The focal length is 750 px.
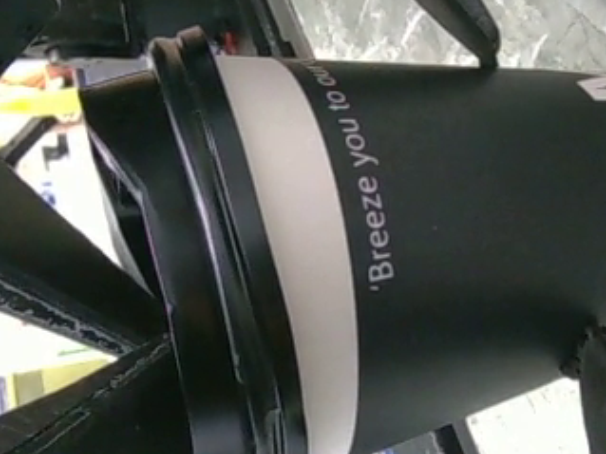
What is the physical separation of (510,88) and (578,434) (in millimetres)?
128

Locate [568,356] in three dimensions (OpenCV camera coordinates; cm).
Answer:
(5.0, 2.5, 13.6)

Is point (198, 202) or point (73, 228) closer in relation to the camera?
point (198, 202)

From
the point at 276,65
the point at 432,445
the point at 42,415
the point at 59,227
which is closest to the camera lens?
the point at 42,415

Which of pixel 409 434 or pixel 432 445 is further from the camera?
pixel 432 445

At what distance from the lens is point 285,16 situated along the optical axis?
45.7 centimetres

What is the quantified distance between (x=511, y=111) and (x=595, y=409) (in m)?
0.057

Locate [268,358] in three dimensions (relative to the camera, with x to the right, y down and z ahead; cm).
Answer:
(-0.5, 1.9, 10.8)

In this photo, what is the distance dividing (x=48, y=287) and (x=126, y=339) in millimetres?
17

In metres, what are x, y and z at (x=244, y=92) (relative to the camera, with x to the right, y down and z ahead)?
(-0.009, -0.020, 0.117)

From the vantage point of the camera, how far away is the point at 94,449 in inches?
3.97

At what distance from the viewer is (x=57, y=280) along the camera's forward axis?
143 millimetres

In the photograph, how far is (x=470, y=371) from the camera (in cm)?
12.4

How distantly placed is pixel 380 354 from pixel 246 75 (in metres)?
0.048

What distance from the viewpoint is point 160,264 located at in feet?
0.362

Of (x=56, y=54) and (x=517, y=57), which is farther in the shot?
(x=56, y=54)

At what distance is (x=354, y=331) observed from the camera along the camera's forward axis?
0.113 m

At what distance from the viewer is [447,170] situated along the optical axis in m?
0.121

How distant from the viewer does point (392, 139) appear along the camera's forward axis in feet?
0.395

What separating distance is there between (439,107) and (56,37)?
41.7cm

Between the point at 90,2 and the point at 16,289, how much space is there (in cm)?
40.9

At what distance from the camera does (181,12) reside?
0.536 metres

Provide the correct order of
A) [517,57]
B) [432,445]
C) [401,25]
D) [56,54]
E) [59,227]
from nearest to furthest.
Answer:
[59,227] < [517,57] < [401,25] < [432,445] < [56,54]
